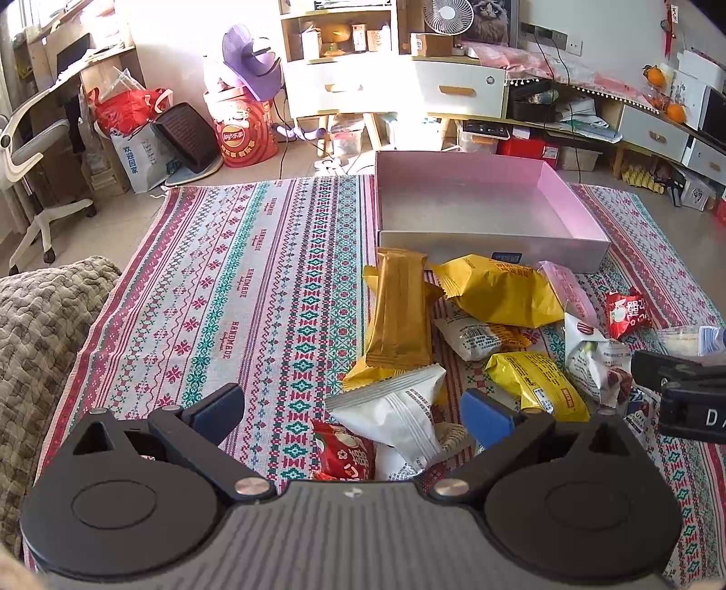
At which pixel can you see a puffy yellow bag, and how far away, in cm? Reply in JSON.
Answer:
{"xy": [499, 291], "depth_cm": 23.4}

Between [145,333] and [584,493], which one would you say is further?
[145,333]

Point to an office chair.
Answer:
(44, 140)

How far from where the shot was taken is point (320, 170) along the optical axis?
1.142 m

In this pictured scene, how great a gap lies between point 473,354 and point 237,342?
0.194 m

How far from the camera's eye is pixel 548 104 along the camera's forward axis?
0.899 m

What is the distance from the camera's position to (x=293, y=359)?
0.878ft

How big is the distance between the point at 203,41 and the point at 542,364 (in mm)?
1598

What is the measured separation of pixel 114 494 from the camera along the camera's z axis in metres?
0.047

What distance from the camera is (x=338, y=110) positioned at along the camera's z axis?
1.057 metres

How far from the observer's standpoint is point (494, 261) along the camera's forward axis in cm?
24.6

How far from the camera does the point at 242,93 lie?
1.024 metres

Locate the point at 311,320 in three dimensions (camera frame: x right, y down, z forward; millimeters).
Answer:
(-36, 8, 295)

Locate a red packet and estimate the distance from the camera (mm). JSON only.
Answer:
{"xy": [629, 311], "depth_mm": 236}

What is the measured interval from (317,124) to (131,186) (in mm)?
900

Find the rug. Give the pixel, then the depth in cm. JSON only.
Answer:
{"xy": [227, 282], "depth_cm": 32.8}

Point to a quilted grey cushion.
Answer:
(41,327)

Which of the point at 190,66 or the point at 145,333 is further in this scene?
the point at 190,66

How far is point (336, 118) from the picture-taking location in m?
1.147

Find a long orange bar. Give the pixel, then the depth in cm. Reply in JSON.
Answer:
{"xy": [402, 309], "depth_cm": 23.2}

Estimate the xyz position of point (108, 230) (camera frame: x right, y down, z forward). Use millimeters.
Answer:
(-1005, -328, 1096)

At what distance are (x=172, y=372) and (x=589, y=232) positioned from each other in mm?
453

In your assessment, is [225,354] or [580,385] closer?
[580,385]
